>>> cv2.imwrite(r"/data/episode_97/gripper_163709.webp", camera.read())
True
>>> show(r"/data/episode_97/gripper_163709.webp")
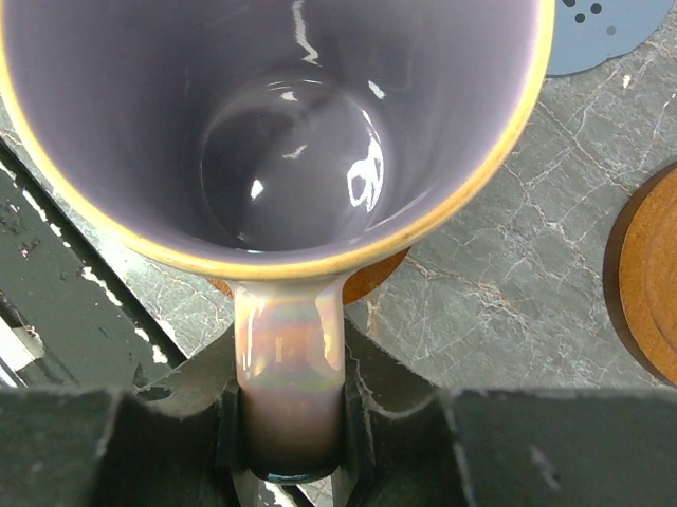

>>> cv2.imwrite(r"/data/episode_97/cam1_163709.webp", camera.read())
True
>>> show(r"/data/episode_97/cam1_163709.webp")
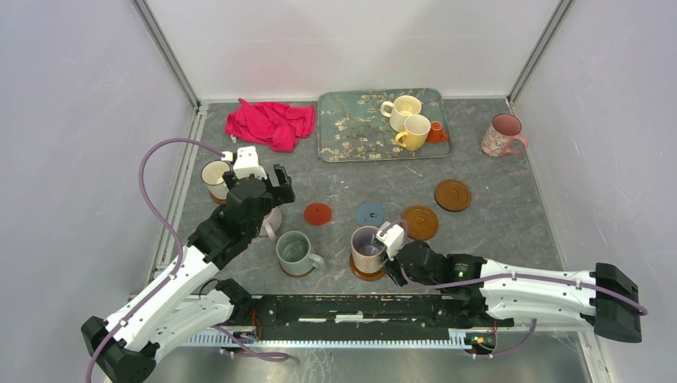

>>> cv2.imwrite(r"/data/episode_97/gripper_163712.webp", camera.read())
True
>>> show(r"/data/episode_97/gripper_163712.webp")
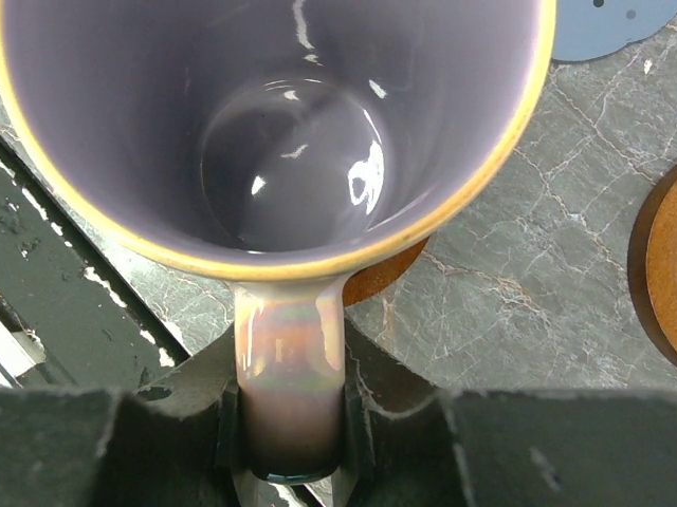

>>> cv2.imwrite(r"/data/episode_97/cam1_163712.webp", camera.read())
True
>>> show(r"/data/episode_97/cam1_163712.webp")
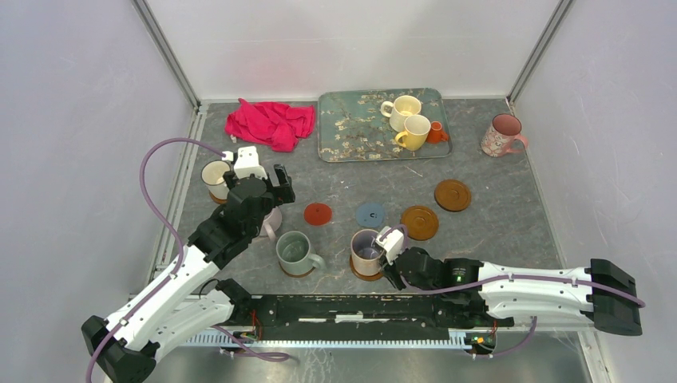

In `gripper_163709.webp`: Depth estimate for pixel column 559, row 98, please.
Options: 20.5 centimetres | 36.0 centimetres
20.5 centimetres
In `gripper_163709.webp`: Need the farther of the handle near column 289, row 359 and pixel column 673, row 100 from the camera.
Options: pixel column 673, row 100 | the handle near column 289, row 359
pixel column 673, row 100
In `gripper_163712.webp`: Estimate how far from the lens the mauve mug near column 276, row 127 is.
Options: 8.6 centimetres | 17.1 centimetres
17.1 centimetres
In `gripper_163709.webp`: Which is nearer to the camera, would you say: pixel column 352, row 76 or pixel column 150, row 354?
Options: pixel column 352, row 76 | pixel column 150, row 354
pixel column 352, row 76
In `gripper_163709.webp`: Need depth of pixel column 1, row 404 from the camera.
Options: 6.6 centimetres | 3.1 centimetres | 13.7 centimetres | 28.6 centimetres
3.1 centimetres
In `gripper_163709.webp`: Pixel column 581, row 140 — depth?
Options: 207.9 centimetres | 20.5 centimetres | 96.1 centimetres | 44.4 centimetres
20.5 centimetres
